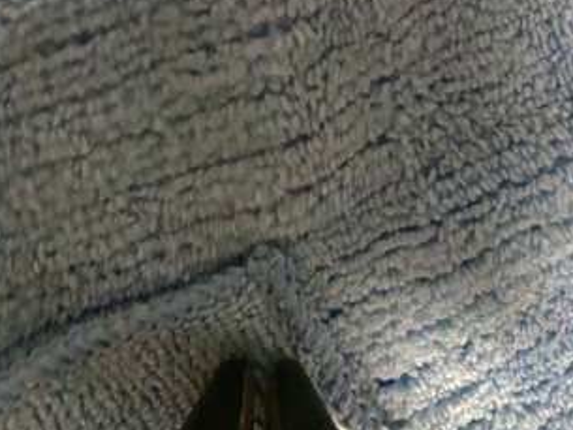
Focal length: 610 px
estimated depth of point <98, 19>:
8 cm
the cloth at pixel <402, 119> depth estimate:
9 cm
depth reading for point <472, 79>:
9 cm
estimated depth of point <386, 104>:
9 cm
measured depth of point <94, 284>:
9 cm
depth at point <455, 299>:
10 cm
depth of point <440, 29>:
9 cm
